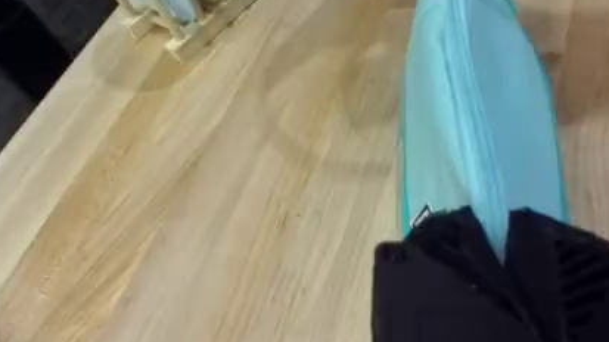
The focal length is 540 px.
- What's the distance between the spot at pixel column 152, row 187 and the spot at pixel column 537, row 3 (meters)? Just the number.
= 0.303
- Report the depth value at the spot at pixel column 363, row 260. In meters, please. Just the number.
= 0.298
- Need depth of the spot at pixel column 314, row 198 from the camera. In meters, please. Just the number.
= 0.333
